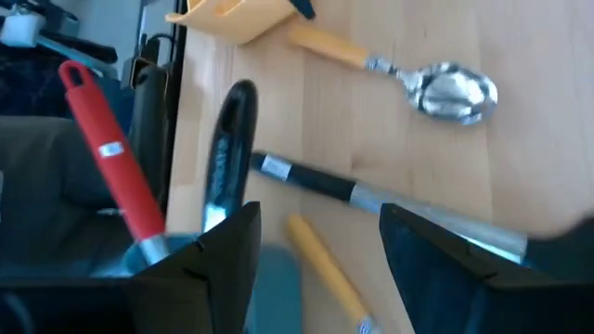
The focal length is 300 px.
Between the surface at <82, 25> and the red spoon near <112, 167>, the nearer to the camera turns out to be the red spoon near <112, 167>.
distance from the surface at <344, 117> to the red spoon near <112, 167> is roughly 18.1cm
The surface at <53, 109> appears at a camera distance of 121.2cm.
The actual distance between the surface at <221, 306> and the surface at <167, 180> is close to 34.0cm.
Seen from the camera, the surface at <344, 117> lies at a depth of 25.6cm.
Between the surface at <167, 180> and the surface at <164, 112>, the one closer to the camera is the surface at <164, 112>.
Of the surface at <221, 306> and the surface at <281, 282>, the one sitting further away is the surface at <281, 282>.
